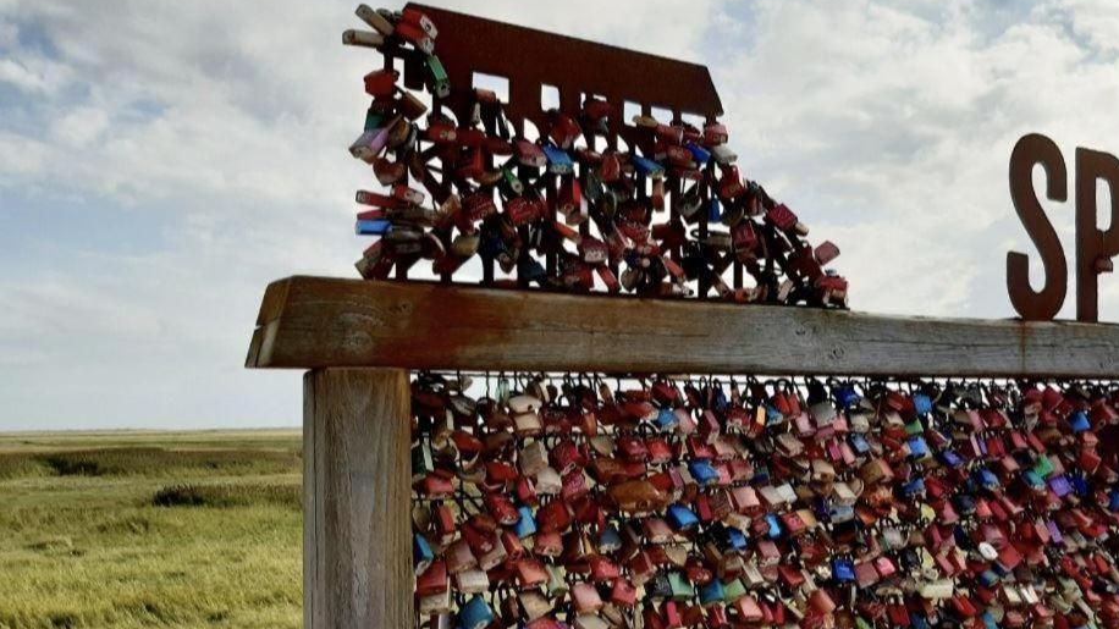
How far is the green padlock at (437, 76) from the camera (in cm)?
160.9
